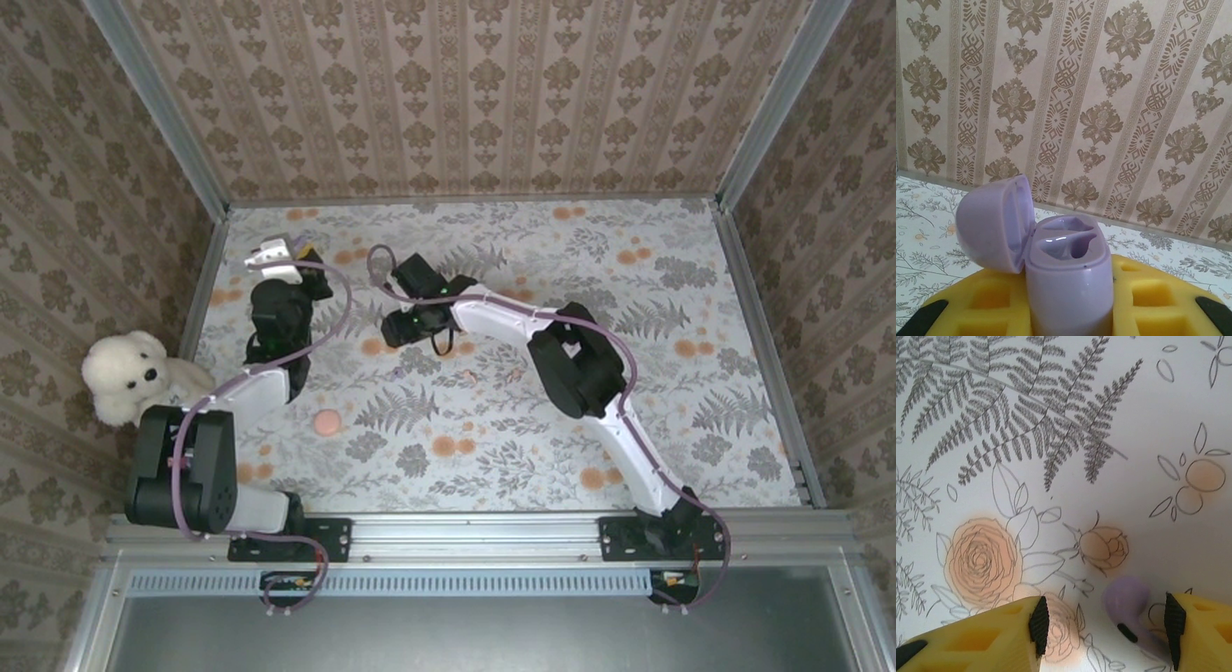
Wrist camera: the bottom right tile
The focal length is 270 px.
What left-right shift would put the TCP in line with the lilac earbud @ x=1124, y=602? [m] Right: 0.006m.
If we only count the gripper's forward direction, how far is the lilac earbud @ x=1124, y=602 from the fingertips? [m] 0.005m.
